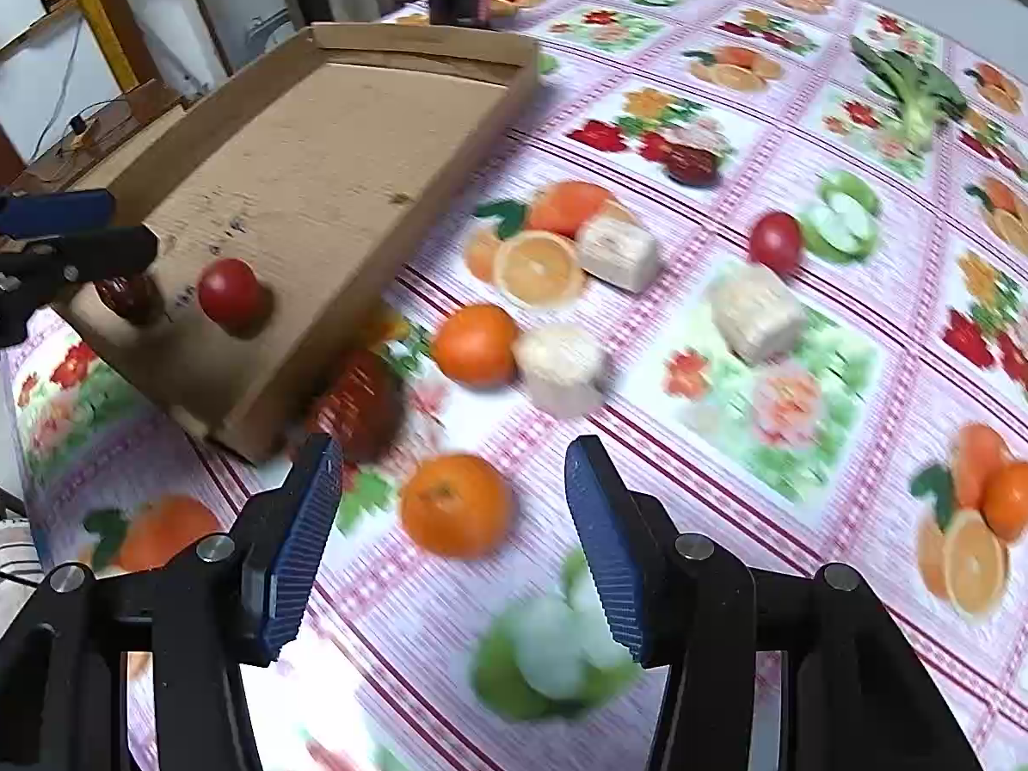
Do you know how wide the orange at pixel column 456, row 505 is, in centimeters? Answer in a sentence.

The orange at pixel column 456, row 505 measures 3.8 centimeters across.

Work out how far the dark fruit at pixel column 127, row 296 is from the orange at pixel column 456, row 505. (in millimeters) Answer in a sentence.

distance from the dark fruit at pixel column 127, row 296 to the orange at pixel column 456, row 505 is roughly 201 millimeters

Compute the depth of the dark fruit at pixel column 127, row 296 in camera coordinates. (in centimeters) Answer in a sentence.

The z-distance from the camera to the dark fruit at pixel column 127, row 296 is 23.9 centimeters.

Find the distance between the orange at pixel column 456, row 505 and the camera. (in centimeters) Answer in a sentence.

The orange at pixel column 456, row 505 appears at a camera distance of 15.2 centimeters.

